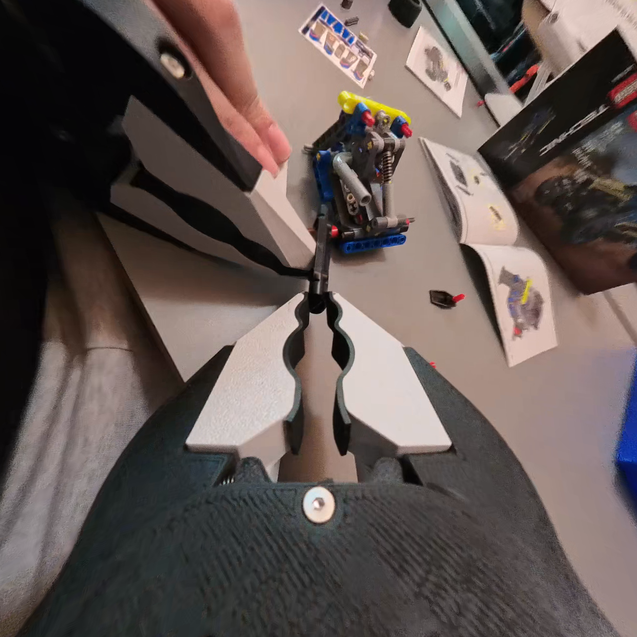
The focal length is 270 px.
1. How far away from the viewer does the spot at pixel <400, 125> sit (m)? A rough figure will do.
roughly 0.17m
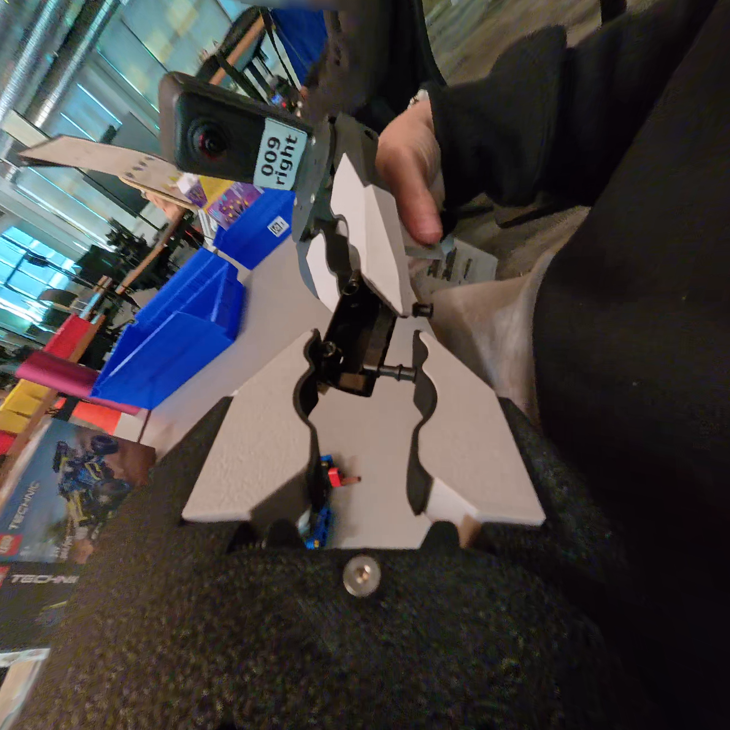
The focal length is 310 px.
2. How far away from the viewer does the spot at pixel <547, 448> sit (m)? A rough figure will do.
roughly 0.08m
